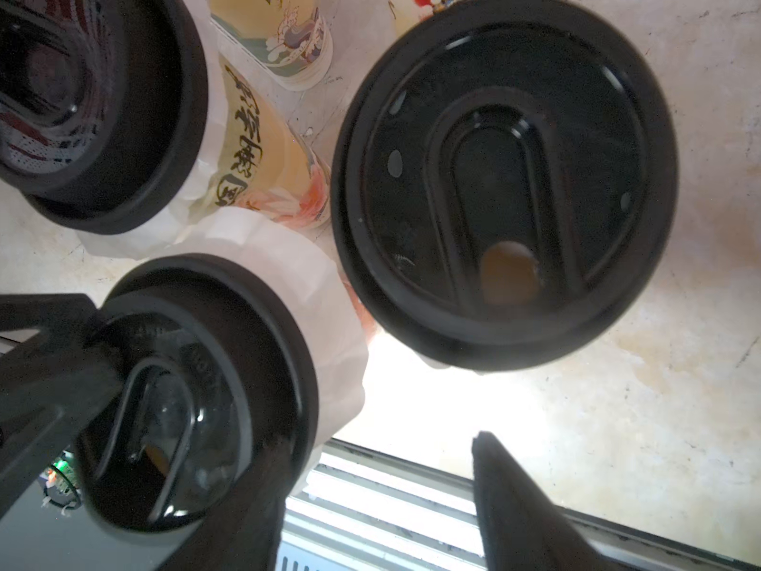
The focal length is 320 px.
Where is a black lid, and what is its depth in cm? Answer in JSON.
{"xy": [201, 331], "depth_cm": 8.6}
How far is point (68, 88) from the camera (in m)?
0.099
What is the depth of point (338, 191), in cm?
9.0
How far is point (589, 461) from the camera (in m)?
0.245
